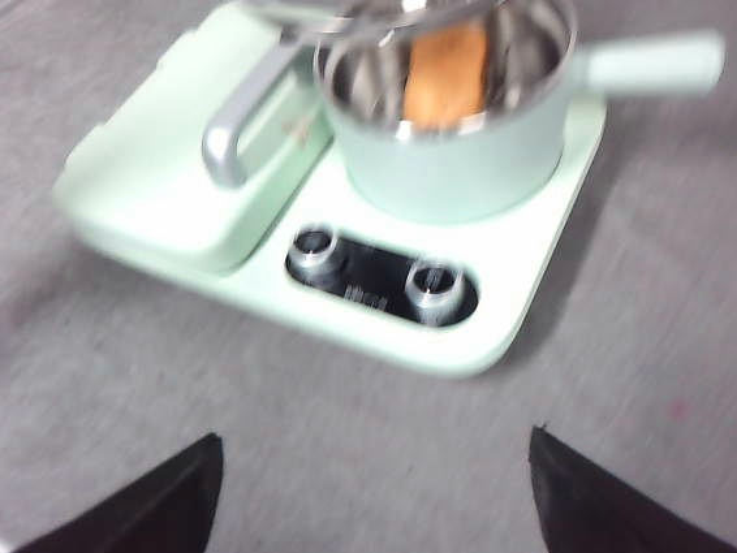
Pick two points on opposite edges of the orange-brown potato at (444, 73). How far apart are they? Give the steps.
Physical size: about 4.5 cm
Edges: (409, 71), (484, 77)
Size in pixels = sqrt((484 - 409)^2 + (77 - 71)^2) = 75 px
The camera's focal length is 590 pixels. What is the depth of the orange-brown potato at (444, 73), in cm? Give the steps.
Distance from the camera = focal length * physical size / size in pixels = 590 * 4.5 / 75 = 35.4 cm
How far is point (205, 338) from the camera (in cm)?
44.3
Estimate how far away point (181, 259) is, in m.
0.394
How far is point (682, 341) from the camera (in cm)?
37.3
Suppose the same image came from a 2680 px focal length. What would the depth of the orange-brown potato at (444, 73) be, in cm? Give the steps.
Distance from the camera = focal length * physical size / size in pixels = 2680 * 4.5 / 75 = 160.8 cm
